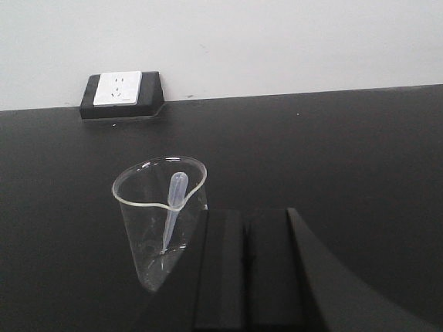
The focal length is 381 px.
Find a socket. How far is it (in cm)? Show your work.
Position in the image: (119, 93)
Edge pixels: (96, 89), (139, 87)
Span in the image = √((139 − 96)² + (89 − 87)²) = 43 px
Real span ≈ 8.7 cm
Distance from the camera = focal length × real span / span in the image = 381 × 8.7 / 43 = 77.1 cm
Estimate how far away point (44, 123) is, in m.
0.763
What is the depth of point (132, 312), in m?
0.311
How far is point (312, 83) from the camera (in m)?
0.812
